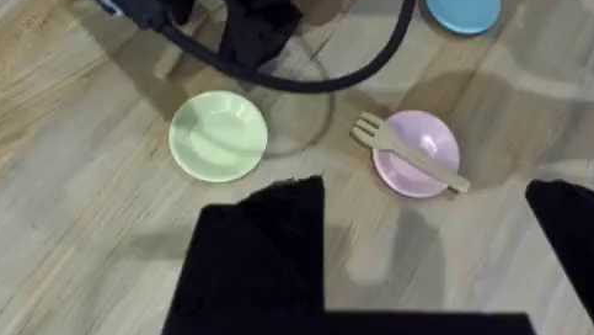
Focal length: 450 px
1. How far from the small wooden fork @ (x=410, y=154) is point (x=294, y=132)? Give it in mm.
103 mm
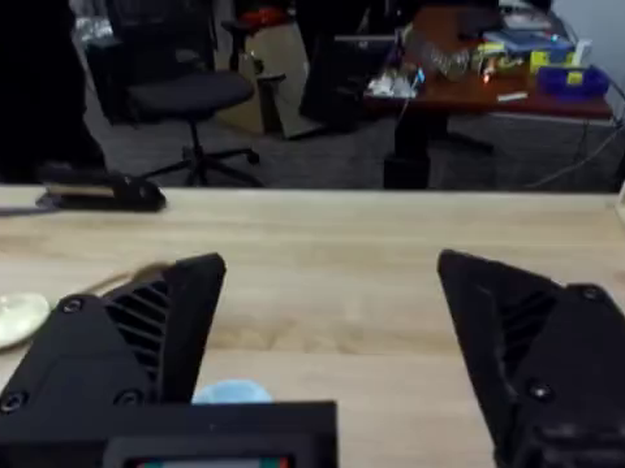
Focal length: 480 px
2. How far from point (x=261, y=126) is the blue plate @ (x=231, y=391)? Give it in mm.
2889 mm
